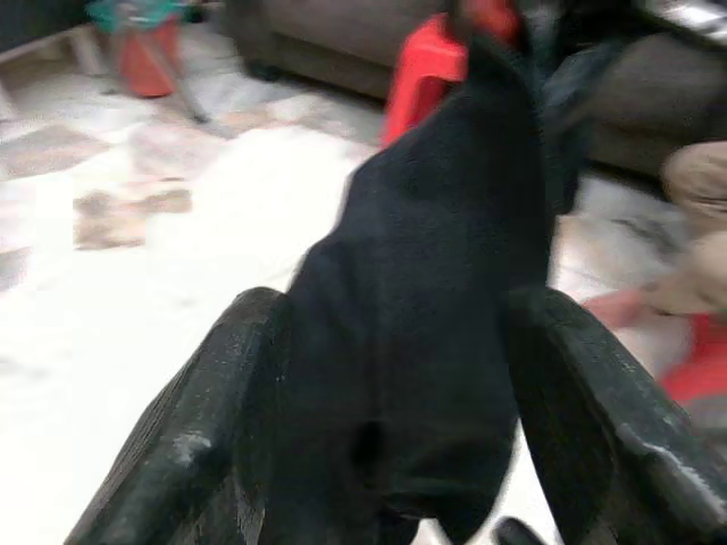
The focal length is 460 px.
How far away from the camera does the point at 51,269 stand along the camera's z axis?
100.9cm

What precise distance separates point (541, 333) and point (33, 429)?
0.99 metres

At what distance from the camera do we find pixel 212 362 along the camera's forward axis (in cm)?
6.6

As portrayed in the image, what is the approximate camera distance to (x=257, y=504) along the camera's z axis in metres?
0.07

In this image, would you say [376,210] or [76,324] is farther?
[76,324]

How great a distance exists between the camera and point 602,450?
2.39 inches

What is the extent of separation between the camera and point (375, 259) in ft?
0.44

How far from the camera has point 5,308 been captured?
3.086ft

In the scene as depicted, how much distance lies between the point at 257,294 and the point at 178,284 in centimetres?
101.0

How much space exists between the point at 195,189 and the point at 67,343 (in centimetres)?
50.2

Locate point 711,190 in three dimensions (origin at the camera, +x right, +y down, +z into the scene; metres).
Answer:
(0.663, -0.162, 0.880)

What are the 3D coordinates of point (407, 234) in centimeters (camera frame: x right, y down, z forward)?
(1.2, -1.2, 13.5)

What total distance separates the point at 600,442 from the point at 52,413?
1.00 metres

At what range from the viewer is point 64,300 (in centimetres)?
96.4

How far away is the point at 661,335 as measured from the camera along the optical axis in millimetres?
1018

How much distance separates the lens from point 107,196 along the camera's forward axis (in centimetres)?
117.1

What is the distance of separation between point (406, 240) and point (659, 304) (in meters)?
0.96

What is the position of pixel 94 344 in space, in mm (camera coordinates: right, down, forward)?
(-546, 141, 912)

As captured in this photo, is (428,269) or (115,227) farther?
(115,227)

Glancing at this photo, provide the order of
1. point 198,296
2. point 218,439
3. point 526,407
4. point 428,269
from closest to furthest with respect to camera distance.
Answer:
point 218,439 → point 526,407 → point 428,269 → point 198,296

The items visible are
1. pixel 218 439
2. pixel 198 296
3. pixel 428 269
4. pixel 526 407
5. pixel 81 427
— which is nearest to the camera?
pixel 218 439
